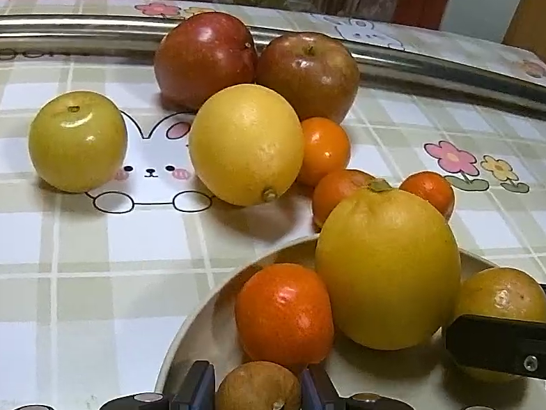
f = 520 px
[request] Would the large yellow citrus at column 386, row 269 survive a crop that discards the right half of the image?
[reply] no
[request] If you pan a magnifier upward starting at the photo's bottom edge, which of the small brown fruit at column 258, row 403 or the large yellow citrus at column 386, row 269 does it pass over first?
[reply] the small brown fruit
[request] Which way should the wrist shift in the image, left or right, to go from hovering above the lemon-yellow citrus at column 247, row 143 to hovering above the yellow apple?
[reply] left
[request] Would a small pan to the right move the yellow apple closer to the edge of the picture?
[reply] yes
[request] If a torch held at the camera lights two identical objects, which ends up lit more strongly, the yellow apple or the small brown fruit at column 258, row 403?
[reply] the small brown fruit
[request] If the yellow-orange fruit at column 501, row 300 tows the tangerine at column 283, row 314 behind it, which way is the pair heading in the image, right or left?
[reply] right
